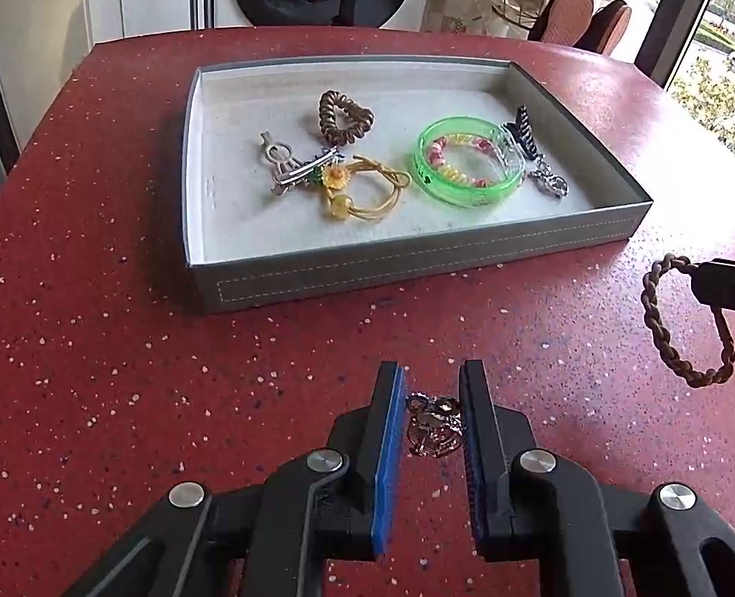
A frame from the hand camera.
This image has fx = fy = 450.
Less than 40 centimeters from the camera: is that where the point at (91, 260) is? Yes.
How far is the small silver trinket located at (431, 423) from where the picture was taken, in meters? 0.124 meters.
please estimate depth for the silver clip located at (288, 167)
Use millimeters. 281 millimeters.
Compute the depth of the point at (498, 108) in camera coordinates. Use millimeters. 372 millimeters.
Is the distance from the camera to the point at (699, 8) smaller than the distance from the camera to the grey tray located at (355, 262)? No.
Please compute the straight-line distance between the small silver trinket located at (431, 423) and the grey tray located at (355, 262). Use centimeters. 11.0 centimeters.
